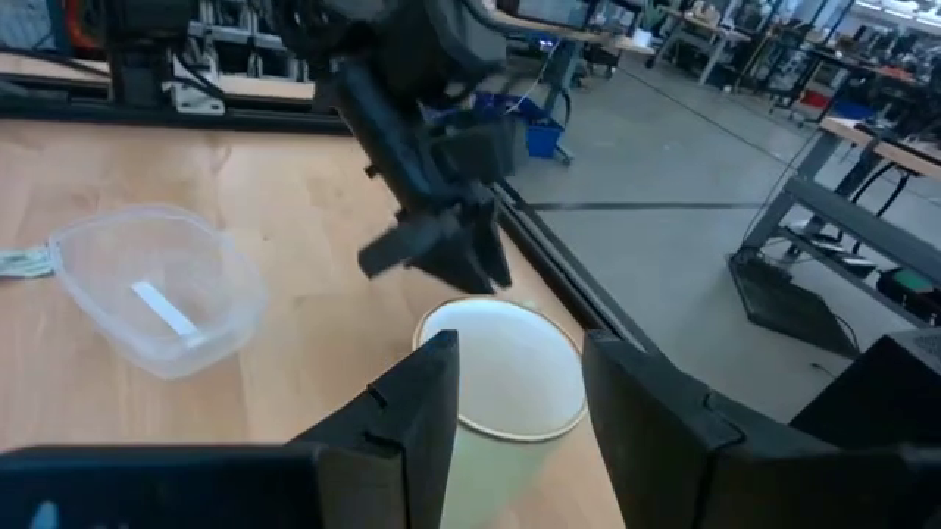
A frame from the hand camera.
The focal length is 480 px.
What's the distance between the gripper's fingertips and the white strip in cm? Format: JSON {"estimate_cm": 32.7}
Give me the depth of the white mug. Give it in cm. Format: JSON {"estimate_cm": 22.5}
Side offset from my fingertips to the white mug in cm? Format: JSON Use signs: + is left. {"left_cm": -1.2}
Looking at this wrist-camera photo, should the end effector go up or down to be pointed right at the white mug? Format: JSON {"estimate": "down"}
